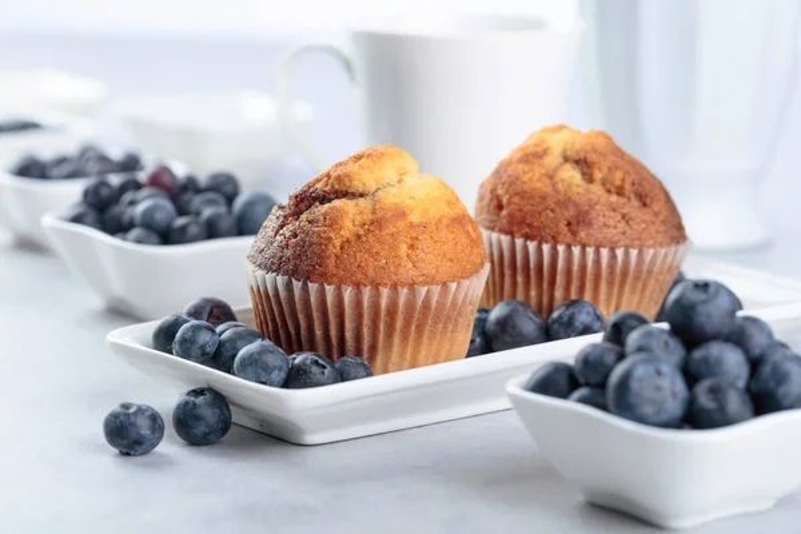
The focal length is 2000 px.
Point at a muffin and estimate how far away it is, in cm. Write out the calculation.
Pixel: (369, 266)
Opposite edges: (248, 266), (486, 263)
Size in pixels = sqrt((486 - 248)**2 + (266 - 263)**2) = 238 px
Actual size ~ 7.3 cm
Distance from the camera = focal length * actual size / size in pixels = 2000 * 7.3 / 238 = 61.3 cm
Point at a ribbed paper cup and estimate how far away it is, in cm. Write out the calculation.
Pixel: (369, 319)
Opposite edges: (254, 309), (470, 325)
Size in pixels = sqrt((470 - 254)**2 + (325 - 309)**2) = 217 px
Actual size ~ 6.6 cm
Distance from the camera = focal length * actual size / size in pixels = 2000 * 6.6 / 217 = 60.8 cm
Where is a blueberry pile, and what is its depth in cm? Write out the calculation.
Pixel: (171, 208)
Opposite edges: (70, 208), (273, 206)
Size in pixels = sqrt((273 - 70)**2 + (208 - 206)**2) = 203 px
Actual size ~ 7.4 cm
Distance from the camera = focal length * actual size / size in pixels = 2000 * 7.4 / 203 = 72.9 cm
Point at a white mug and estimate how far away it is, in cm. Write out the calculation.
Pixel: (451, 90)
Opposite edges: (278, 103), (572, 76)
Size in pixels = sqrt((572 - 278)**2 + (103 - 76)**2) = 295 px
Actual size ~ 10.9 cm
Distance from the camera = focal length * actual size / size in pixels = 2000 * 10.9 / 295 = 73.9 cm
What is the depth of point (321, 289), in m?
0.604
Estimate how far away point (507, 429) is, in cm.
58.9
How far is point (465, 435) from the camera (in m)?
0.585
